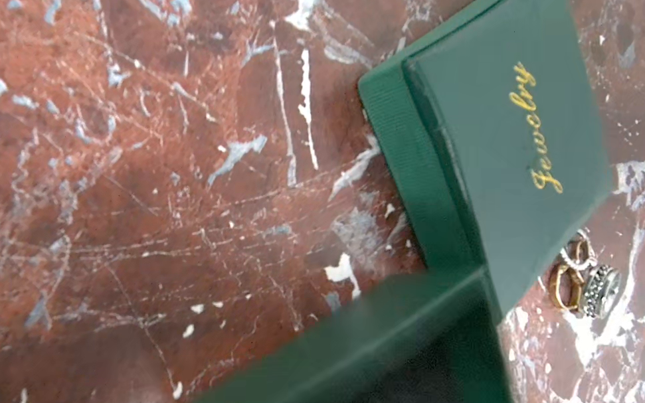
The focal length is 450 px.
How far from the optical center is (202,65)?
120mm

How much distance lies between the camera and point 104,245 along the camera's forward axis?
98mm

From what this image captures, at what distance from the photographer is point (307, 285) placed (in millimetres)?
137

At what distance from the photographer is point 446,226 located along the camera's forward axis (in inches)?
6.23

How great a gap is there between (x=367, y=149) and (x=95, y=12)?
0.297 ft

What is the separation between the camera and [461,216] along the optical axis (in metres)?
0.154

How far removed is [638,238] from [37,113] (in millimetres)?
290

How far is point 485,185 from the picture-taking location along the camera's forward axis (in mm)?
157

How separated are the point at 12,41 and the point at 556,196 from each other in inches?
6.87

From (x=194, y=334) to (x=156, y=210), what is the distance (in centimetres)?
3.2

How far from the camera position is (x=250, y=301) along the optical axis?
0.404 feet

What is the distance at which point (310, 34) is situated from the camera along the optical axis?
0.145m

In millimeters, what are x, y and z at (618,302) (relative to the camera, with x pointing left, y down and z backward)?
(-139, 49, -263)

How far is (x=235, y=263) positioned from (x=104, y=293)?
37 millimetres

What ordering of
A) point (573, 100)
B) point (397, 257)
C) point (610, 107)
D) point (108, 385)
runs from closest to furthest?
1. point (108, 385)
2. point (397, 257)
3. point (573, 100)
4. point (610, 107)

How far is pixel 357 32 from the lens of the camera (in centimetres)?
15.8

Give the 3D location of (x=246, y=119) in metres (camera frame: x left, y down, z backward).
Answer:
(0.022, -0.021, -0.128)

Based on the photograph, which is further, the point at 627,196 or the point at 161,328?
the point at 627,196

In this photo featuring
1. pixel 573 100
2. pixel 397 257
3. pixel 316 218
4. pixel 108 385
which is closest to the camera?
pixel 108 385

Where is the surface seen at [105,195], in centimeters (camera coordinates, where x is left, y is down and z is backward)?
(5.1, -0.2, -9.9)

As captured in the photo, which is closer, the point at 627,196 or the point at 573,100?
the point at 573,100

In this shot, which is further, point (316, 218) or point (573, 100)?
point (573, 100)

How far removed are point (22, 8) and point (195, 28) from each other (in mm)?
43
